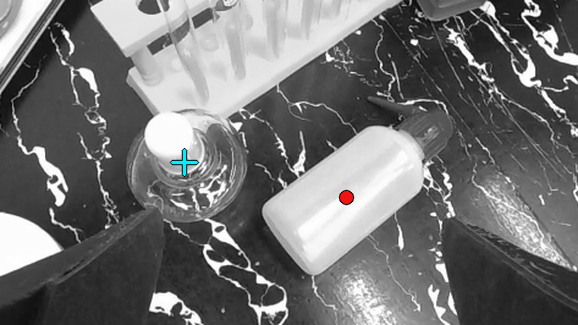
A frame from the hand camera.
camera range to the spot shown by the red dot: 305 millimeters
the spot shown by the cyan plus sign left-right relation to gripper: left
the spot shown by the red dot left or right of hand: right
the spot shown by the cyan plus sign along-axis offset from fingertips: 98 millimeters
